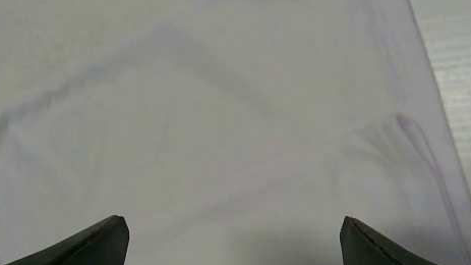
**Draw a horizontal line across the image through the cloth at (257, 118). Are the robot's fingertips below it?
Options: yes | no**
yes

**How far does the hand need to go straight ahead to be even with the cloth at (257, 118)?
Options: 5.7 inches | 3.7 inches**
3.7 inches

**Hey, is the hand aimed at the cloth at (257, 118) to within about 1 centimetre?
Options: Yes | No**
No

